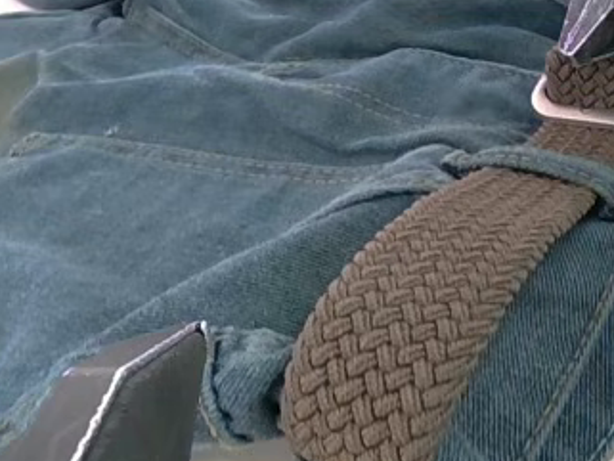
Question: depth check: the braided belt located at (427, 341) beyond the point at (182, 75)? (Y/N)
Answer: N

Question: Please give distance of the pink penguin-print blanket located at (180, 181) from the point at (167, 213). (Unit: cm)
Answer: no pink penguin-print blanket visible

